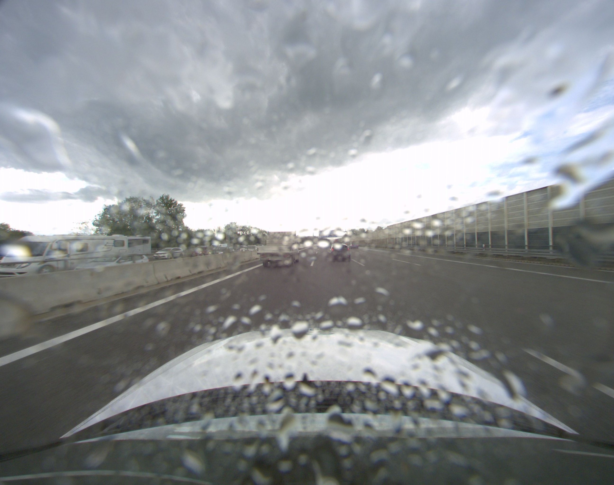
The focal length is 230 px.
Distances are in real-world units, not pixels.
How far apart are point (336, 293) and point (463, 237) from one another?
2715 cm

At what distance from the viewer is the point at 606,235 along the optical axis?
13.7m

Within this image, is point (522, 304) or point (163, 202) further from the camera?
point (163, 202)

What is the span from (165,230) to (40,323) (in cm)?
8699

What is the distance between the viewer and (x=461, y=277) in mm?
9761

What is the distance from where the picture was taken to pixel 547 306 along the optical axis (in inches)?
209

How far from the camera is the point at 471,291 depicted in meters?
7.05

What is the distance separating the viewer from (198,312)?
16.9 ft

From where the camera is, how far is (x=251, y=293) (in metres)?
7.08

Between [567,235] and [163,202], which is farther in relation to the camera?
[163,202]

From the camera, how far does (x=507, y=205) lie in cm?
2078

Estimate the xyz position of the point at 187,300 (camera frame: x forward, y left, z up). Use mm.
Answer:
(6362, 3415, -1627)

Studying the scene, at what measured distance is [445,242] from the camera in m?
31.5

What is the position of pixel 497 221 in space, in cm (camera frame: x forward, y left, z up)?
(2214, -1793, 190)

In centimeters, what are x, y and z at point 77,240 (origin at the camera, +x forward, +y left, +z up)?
(1513, 1542, 7)

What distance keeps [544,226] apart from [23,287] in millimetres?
26965

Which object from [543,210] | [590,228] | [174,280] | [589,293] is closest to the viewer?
[589,293]

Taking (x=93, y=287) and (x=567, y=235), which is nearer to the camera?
(x=93, y=287)

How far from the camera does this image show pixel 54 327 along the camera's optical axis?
14.2 ft

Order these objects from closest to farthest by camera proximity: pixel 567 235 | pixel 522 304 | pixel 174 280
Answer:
pixel 522 304 → pixel 174 280 → pixel 567 235

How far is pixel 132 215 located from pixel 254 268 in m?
80.6

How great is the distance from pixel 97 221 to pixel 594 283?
96967mm

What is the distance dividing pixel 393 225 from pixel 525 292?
1959 inches
